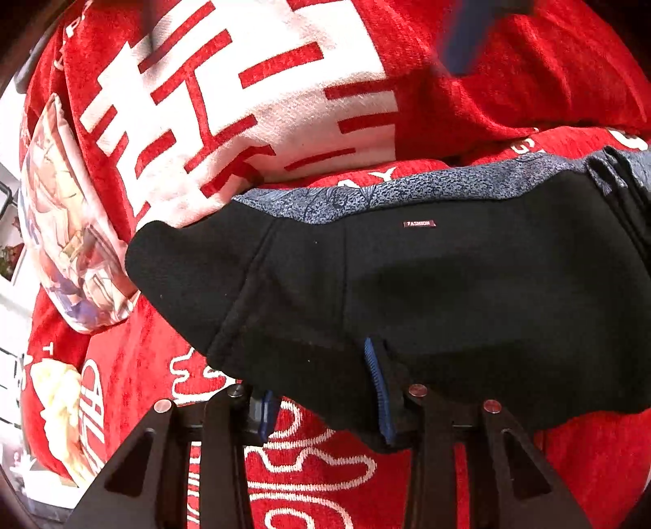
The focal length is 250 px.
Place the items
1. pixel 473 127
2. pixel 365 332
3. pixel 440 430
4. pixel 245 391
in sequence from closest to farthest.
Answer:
pixel 440 430 → pixel 245 391 → pixel 365 332 → pixel 473 127

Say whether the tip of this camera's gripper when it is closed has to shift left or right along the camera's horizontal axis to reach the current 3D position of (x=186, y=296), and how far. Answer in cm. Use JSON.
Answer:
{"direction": "left", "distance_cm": 5.9}

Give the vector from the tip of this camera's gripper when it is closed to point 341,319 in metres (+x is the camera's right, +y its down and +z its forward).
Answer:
(0.007, -0.014, 0.000)

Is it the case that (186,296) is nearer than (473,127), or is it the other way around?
(186,296)

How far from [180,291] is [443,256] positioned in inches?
5.46

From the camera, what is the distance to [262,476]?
0.115 m

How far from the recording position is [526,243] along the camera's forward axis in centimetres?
12.9

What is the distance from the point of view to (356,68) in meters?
0.140

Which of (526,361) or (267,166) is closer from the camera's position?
(526,361)

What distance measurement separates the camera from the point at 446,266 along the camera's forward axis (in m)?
0.133

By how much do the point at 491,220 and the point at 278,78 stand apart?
194 mm

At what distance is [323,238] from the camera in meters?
0.163

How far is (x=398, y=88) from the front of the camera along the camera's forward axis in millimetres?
153

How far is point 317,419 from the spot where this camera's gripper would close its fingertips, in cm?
4.6

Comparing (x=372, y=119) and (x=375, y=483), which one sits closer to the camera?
(x=375, y=483)

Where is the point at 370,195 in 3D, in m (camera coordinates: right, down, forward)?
(0.029, -0.060, 0.170)

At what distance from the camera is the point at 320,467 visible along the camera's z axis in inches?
4.35

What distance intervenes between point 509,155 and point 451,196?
0.418ft

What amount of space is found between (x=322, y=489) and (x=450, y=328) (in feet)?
0.374

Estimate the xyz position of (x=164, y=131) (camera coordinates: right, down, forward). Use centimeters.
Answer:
(-16.9, -15.2, 18.3)

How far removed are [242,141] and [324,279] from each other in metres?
0.153

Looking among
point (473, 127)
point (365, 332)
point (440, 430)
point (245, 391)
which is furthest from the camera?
point (473, 127)

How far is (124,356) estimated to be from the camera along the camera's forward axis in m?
0.222

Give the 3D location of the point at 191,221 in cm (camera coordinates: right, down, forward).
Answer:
(-15.7, -6.5, 25.0)

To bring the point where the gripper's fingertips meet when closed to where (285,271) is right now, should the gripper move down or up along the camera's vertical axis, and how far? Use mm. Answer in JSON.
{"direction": "up", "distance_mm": 39}

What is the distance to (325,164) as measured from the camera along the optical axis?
23.8 cm

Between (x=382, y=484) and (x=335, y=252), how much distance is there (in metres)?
0.140
